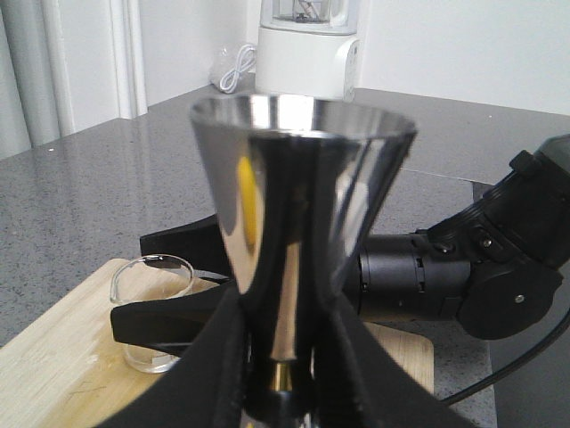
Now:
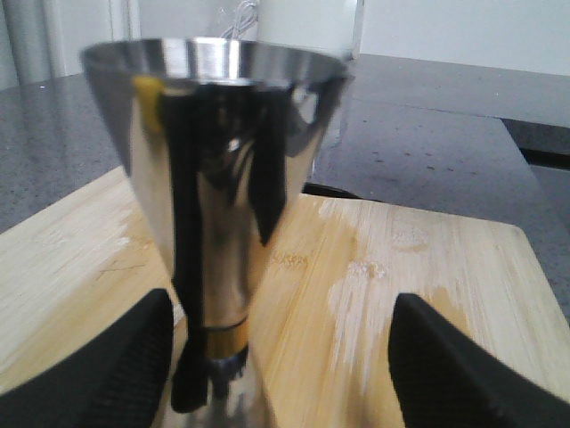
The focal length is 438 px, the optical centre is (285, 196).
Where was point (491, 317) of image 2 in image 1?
out of view
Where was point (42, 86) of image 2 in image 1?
[51, 148]
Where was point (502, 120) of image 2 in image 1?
[473, 184]
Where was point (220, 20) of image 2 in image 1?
[222, 63]
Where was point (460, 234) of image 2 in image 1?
hidden
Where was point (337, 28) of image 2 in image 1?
[329, 77]
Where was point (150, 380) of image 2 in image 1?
on the gripper
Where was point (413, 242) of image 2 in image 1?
hidden
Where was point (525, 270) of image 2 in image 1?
hidden
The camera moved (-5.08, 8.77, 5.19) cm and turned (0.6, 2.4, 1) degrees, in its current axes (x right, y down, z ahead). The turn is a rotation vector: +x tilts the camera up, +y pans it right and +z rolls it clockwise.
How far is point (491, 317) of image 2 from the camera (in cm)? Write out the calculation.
Same point in image 1: out of view, so can't triangulate
Estimated depth ≈ 19.6 cm
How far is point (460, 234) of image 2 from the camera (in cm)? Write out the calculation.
Same point in image 1: hidden, so can't triangulate
Estimated depth ≈ 26.4 cm
